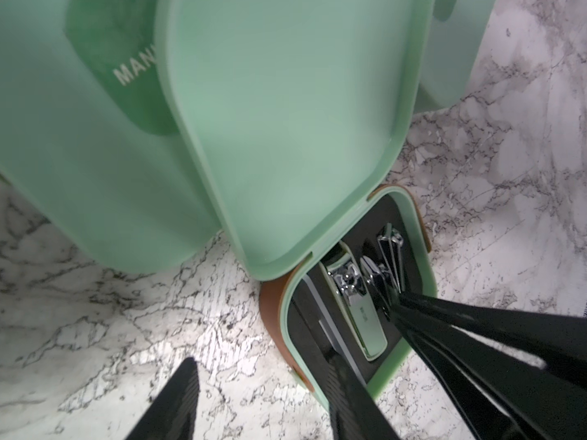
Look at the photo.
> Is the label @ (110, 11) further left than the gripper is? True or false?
true
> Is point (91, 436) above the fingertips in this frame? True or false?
false
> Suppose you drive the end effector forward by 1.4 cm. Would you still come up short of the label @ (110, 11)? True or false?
true
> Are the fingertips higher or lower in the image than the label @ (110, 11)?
lower
